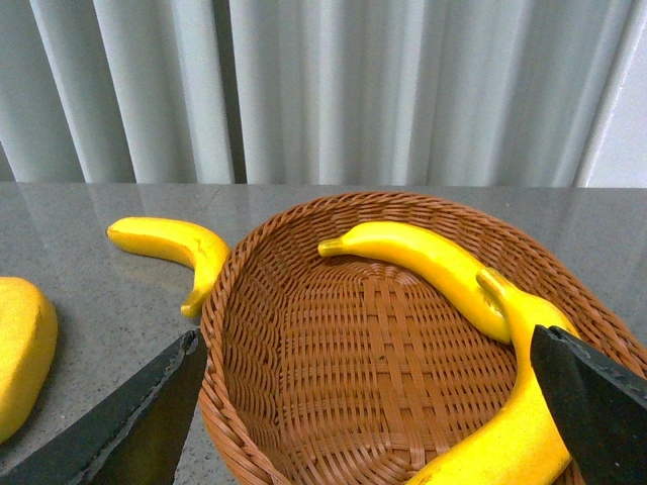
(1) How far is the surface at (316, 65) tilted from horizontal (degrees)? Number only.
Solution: 87
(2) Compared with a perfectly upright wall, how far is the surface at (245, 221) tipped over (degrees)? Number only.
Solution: 90
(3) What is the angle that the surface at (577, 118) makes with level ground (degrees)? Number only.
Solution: 88
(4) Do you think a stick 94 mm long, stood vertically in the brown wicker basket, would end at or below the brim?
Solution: No.
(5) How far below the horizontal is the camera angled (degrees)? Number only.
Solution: 29
